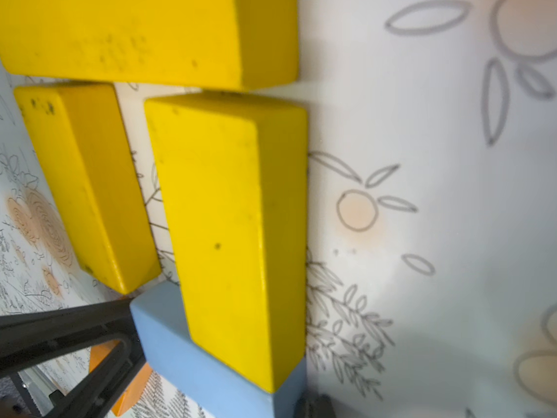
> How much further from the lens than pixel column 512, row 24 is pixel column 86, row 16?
Pixel column 86, row 16 sits 3.0 centimetres further back.
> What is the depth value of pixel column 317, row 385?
That's 8.8 centimetres.
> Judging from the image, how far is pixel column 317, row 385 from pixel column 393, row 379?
It comes to 2.5 centimetres.
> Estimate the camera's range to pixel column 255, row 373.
It's roughly 7.7 centimetres from the lens.
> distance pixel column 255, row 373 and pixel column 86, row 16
About 7.7 centimetres.
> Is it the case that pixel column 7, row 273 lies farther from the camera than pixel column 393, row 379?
Yes.
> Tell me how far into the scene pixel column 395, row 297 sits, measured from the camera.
The camera is 6.2 centimetres from pixel column 395, row 297.
